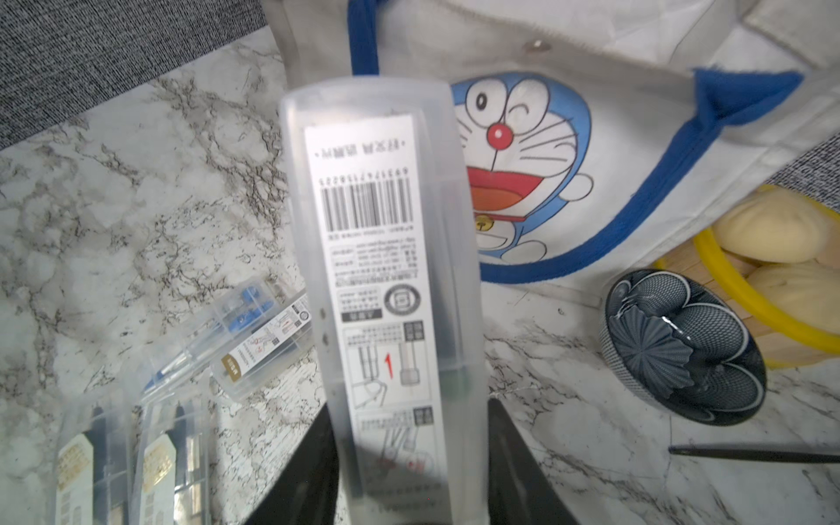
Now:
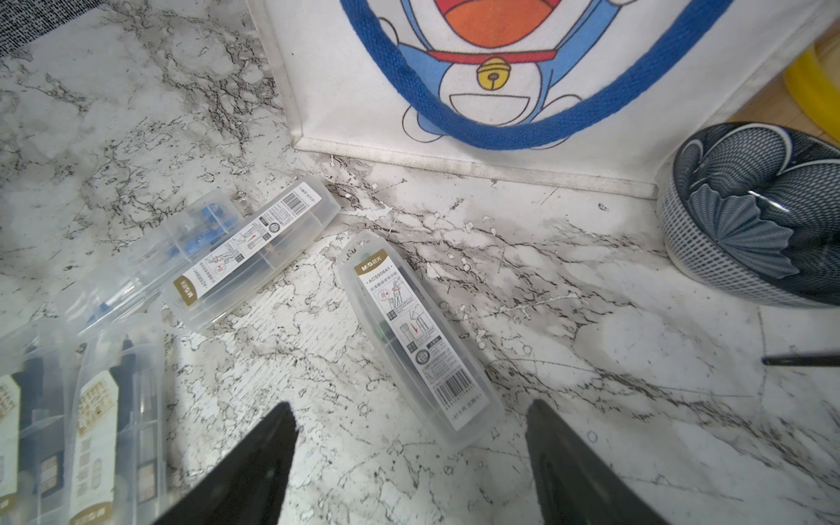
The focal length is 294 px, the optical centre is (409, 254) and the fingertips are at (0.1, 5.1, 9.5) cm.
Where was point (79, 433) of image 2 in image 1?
[144, 488]
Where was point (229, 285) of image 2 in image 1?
[267, 364]
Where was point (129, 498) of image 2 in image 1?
out of view
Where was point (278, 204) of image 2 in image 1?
[307, 294]
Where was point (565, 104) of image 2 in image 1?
[533, 246]
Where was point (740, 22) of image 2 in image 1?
[647, 219]
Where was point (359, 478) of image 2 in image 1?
out of view
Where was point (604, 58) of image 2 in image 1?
[559, 225]
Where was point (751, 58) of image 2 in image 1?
[656, 237]
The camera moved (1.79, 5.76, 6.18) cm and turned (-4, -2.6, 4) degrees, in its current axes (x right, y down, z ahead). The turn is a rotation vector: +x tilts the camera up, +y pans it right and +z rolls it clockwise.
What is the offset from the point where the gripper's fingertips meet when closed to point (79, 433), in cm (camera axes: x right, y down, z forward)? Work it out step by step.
In image 1: (144, 488)
Lens distortion: small
Without the rotation = (144, 488) rotated by (4, 2.6, -4) degrees = (194, 464)
Shift in x = 194 - 79 = 115 px
Pixels from centre = 194 - 409 = -215 px
Depth = (focal length * move right - pixels from centre * move ahead) / shift = (294 * 1.79 - (-215) * 6.18) / 115 = (526.26 - (-1328.7)) / 115 = 1854.96 / 115 = 16.1 cm
Right of the camera ~ -18.1 cm
Down from the camera ~ 9.1 cm
Offset = (right, down, depth) - fingertips = (-18.1, 9.1, 16.1) - (0.1, 5.1, 9.5) = (-18.2, 4.0, 6.6) cm
Between the fingers? no
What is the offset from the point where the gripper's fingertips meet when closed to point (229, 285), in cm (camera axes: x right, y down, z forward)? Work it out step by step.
In image 1: (267, 364)
Lens distortion: small
Without the rotation = (267, 364) rotated by (4, 2.6, -4) degrees = (293, 348)
Shift in x = 293 - 229 = 64 px
Pixels from centre = 293 - 409 = -116 px
Depth = (focal length * move right - pixels from centre * move ahead) / shift = (294 * 1.79 - (-116) * 6.18) / 64 = (526.26 - (-716.88)) / 64 = 1243.14 / 64 = 19.4 cm
Right of the camera = (x - centre x) * depth / focal length = (229 - 409) * 19.4 / 294 = -11.9 cm
Down from the camera = (y - centre y) * depth / focal length = (285 - 254) * 19.4 / 294 = 2.0 cm
Offset = (right, down, depth) - fingertips = (-11.9, 2.0, 19.4) - (0.1, 5.1, 9.5) = (-12.0, -3.1, 9.9) cm
Between the fingers? no
